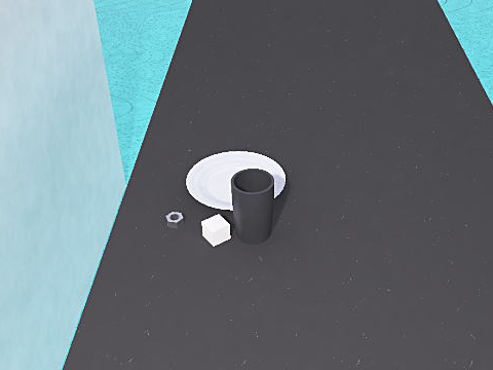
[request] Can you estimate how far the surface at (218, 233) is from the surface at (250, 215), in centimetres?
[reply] 7 cm.
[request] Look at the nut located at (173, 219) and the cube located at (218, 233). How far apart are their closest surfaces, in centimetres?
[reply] 5 cm.
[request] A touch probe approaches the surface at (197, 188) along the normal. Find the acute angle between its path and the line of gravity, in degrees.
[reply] 21 degrees.
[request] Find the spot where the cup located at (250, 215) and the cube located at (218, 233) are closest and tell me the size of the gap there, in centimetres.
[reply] 1 cm.
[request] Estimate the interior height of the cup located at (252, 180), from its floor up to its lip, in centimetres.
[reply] 10 cm.
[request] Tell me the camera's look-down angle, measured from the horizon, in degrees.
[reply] 37 degrees.
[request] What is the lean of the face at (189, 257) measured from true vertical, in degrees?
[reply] 90 degrees.
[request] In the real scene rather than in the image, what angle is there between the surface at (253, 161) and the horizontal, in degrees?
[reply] 21 degrees.
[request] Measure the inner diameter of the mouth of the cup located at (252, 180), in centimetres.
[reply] 6 cm.
